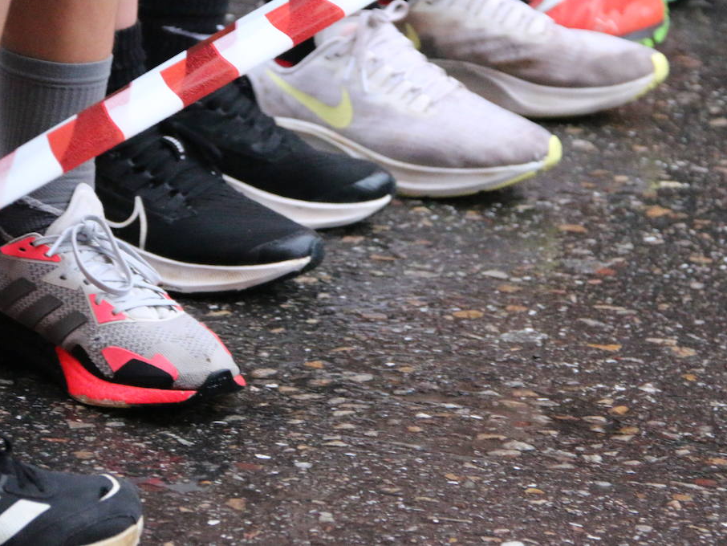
the white nike running shoe at (400, 112) distance from viewpoint (centimeters) = 183
the black nike running shoe at (273, 152) depth (centimeters) = 173
the point at (122, 210) range from camera (centimeters) = 162
the black nike running shoe at (273, 152) distance from the white nike running shoe at (400, 112) (centimeters) = 14
lens-to-point at (278, 307) distance (centimeters) = 164
the point at (549, 426) z distance from camera (centimeters) = 151
the point at (106, 405) depth (centimeters) = 147
d(the point at (106, 405), the point at (549, 426)) (centimeters) = 32
